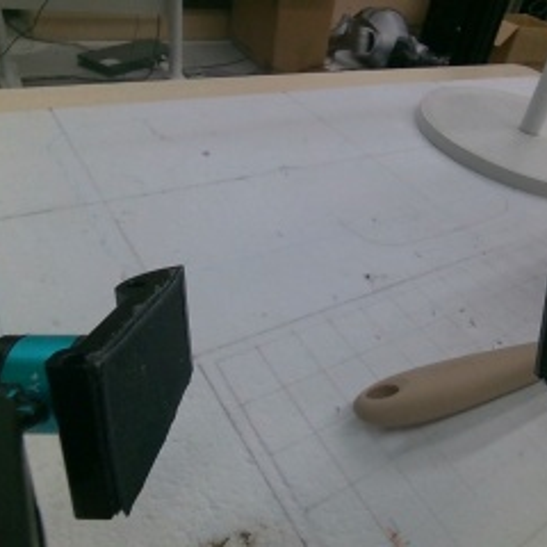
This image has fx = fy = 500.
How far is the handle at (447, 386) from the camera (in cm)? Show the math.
Actual size ≈ 2.1 cm
Opposite edges: (441, 363), (455, 413)
Size in the image = sqrt((455 - 441)^2 + (413 - 363)^2) = 52 px
Depth = focal length * actual size / size in the image = 500 * 2.1 / 52 = 20.2 cm
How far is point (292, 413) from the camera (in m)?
0.198
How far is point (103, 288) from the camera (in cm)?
23.3
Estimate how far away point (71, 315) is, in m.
0.218
